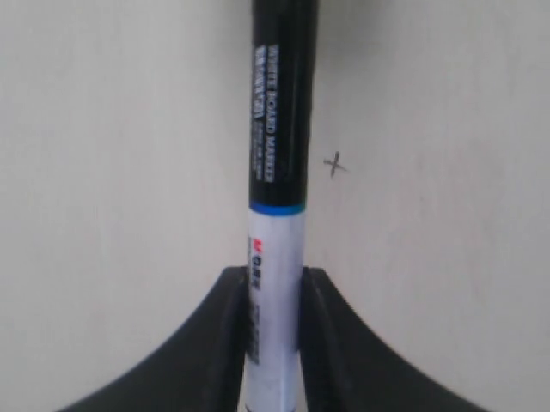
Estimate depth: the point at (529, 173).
The point at (529, 173) lies at roughly 14.5cm from the camera.
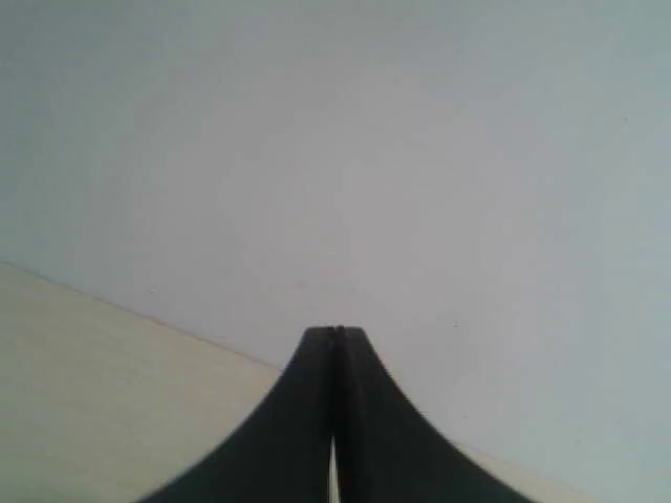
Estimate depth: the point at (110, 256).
The point at (110, 256) lies at roughly 63.9cm from the camera.
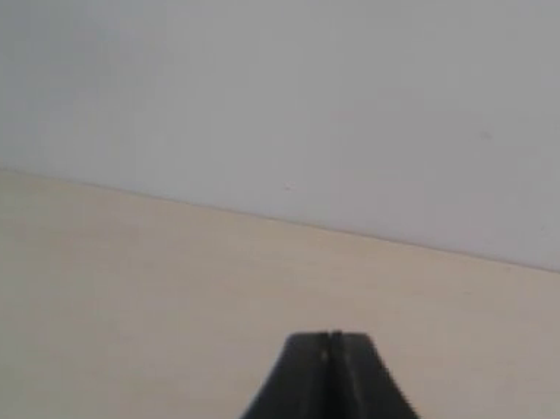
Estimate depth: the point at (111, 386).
The point at (111, 386) lies at roughly 45.5cm from the camera.
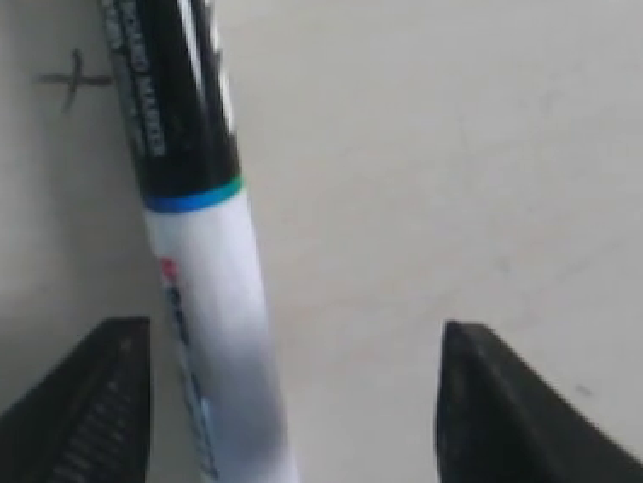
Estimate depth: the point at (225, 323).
The point at (225, 323) lies at roughly 12.3cm from the camera.
